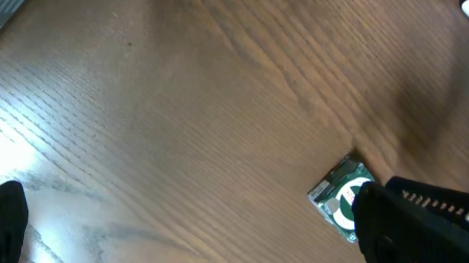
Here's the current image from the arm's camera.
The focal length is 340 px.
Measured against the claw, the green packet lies right.
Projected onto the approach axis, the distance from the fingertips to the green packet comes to 18.7 centimeters.
